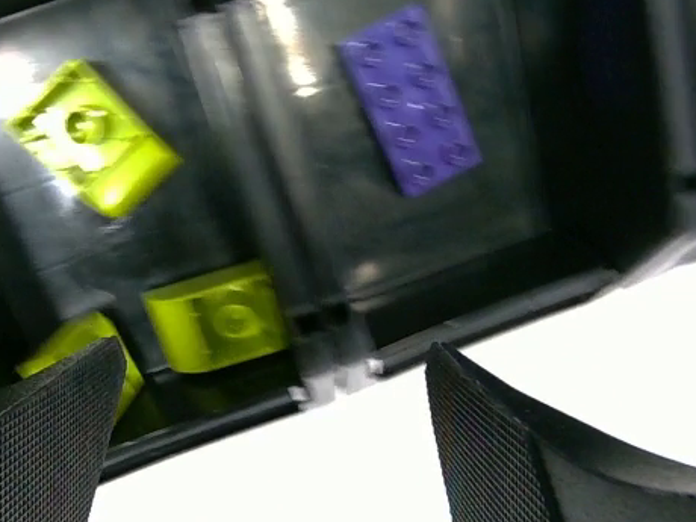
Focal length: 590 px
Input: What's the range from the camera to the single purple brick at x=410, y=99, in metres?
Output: The depth is 0.223 metres.
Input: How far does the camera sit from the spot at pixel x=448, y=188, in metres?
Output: 0.245 metres or so.
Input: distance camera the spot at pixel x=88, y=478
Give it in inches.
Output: About 4.8 inches from the camera.
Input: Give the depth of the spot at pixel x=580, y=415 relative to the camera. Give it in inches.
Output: It's roughly 11.7 inches from the lens.
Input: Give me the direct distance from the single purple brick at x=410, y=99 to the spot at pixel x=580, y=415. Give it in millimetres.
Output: Somewhere around 178 millimetres.
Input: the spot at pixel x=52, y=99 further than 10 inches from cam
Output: No
